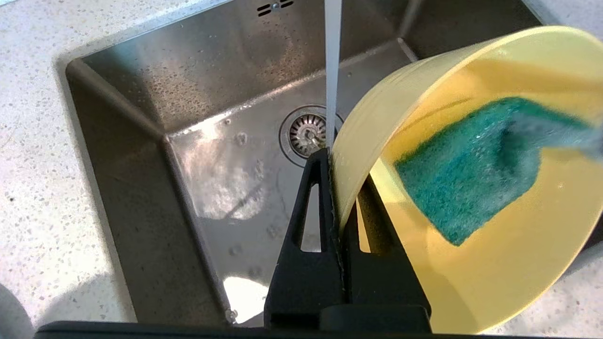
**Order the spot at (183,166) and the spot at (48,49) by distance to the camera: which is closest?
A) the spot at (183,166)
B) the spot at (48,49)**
B

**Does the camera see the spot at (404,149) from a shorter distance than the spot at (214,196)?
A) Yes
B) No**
A

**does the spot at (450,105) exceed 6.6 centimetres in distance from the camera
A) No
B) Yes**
B

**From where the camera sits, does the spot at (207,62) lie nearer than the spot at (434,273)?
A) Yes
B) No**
B

